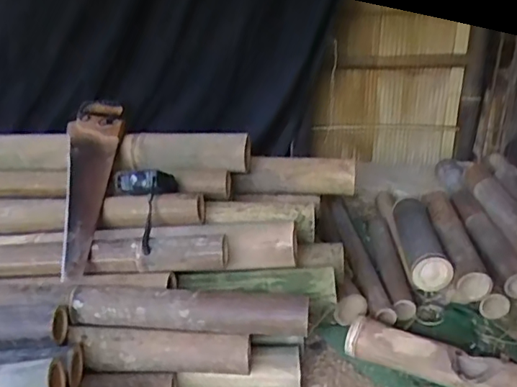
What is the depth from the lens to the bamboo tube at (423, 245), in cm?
116.3
